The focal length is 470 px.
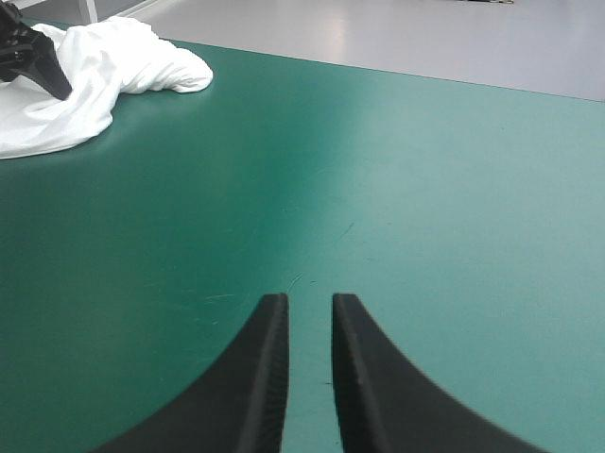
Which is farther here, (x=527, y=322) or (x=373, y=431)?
(x=527, y=322)

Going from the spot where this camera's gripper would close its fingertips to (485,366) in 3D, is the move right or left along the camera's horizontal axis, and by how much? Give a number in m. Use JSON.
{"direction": "right", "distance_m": 0.126}

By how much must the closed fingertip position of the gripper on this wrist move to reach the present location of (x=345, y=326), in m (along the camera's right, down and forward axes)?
(0.008, -0.006, -0.024)

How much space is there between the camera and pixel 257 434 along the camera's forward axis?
2.47 inches

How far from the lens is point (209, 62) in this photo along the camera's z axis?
76.5cm

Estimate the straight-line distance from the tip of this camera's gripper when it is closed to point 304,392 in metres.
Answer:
0.20

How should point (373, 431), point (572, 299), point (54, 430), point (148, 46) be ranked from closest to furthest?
point (373, 431)
point (54, 430)
point (572, 299)
point (148, 46)

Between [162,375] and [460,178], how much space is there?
36.5cm

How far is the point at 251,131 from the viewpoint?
587 mm

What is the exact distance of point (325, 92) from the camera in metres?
0.69

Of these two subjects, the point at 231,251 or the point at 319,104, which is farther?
the point at 319,104

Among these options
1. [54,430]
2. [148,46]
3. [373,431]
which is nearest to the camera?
[373,431]

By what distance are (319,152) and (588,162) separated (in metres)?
0.32

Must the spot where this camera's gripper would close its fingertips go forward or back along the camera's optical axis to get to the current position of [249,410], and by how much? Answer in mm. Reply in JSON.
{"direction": "back", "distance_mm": 53}

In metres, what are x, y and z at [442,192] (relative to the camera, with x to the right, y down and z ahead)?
(0.149, -0.013, 0.495)

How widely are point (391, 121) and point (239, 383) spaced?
0.58 meters

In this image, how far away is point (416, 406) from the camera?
70 millimetres

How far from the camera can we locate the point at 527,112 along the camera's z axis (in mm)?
657

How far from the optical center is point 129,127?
58.2 centimetres

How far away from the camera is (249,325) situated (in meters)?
0.10

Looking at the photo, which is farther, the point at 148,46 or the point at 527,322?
the point at 148,46

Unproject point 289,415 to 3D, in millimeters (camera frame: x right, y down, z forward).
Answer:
(-7, 132, 293)

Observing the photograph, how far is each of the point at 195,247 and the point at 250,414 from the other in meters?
0.35

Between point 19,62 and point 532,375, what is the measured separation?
567mm

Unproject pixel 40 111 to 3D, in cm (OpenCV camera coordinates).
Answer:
(-29.6, -10.5, 53.3)

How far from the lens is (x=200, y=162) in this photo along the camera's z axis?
52.3cm

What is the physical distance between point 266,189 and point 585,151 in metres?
0.40
